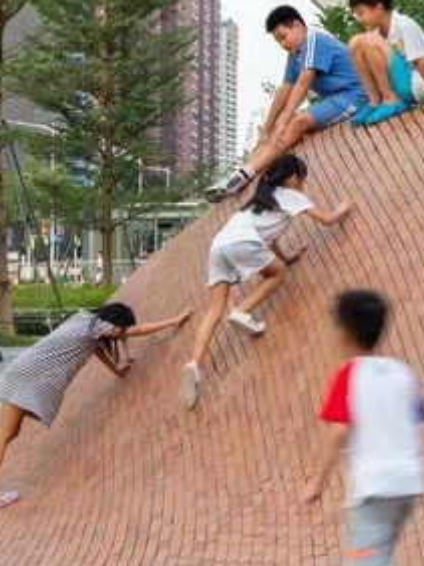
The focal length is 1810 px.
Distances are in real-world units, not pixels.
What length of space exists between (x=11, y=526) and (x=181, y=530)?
4.36ft

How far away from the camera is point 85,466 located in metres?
10.2

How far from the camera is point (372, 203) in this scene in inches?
407

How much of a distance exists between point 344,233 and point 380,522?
4.39 m

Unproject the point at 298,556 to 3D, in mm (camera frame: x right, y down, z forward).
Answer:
(389, 1234, 8170)

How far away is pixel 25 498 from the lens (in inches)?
406

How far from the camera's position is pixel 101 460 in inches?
398

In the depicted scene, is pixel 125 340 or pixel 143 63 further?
pixel 143 63

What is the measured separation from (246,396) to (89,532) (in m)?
1.16

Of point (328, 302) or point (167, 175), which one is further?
point (167, 175)

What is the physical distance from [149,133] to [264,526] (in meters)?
49.6

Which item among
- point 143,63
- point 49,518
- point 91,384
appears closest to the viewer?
point 49,518

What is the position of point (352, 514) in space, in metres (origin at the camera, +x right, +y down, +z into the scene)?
(0.47, 0.78, 6.07)

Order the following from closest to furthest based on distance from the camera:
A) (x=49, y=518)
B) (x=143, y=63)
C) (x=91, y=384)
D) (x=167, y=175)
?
(x=49, y=518)
(x=91, y=384)
(x=143, y=63)
(x=167, y=175)

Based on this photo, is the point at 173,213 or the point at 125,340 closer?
the point at 125,340

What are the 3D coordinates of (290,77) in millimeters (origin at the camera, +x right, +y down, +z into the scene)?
(508, -1336, 11705)

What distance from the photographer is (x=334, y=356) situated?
948 cm

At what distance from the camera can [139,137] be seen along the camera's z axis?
175ft

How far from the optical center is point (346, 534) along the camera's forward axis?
8.22m

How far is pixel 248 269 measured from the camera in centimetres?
1019

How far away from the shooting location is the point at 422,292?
9.45 meters

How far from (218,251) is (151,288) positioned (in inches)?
91.2

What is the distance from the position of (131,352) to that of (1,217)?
71.5 feet
